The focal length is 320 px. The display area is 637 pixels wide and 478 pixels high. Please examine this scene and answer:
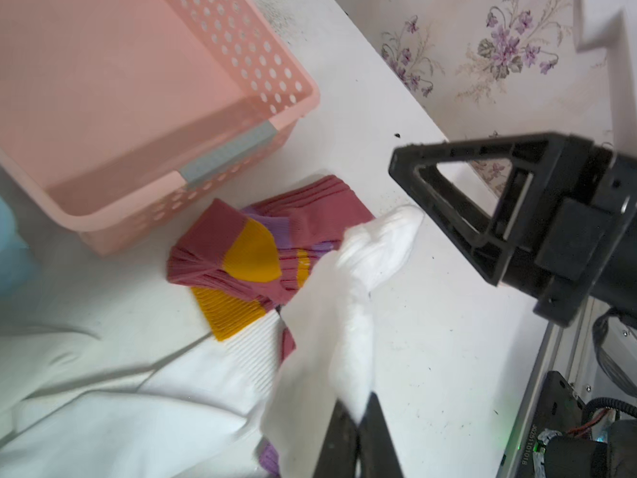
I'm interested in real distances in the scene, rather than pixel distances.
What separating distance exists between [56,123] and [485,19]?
0.503m

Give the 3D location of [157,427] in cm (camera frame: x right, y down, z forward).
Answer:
(-10.1, 11.3, 22.8)

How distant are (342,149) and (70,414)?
0.315 m

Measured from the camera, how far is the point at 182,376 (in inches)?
10.03

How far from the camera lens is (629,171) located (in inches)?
3.74

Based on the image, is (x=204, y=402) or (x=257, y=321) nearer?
(x=204, y=402)

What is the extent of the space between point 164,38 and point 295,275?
0.264m

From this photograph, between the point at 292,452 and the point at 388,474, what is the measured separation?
0.053 meters

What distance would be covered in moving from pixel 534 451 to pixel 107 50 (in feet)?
1.859

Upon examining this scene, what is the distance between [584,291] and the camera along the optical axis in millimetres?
109

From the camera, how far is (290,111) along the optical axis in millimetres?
269

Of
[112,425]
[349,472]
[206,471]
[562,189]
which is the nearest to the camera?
[349,472]

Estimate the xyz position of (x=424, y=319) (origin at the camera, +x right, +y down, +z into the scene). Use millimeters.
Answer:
(119, 83, 349)

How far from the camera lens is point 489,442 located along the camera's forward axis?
0.330 metres

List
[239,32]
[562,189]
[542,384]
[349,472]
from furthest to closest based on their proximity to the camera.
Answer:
[542,384] → [239,32] → [562,189] → [349,472]

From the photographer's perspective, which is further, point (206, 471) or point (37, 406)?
point (206, 471)

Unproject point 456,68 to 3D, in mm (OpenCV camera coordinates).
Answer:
(220, -253, 478)

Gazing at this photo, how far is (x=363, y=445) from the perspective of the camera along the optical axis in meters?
0.074

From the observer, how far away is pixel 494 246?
14.2cm

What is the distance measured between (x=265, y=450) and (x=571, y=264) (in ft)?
0.787

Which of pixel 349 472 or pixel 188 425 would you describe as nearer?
pixel 349 472

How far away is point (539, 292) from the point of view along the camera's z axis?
128mm

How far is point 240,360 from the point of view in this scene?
10.72 inches
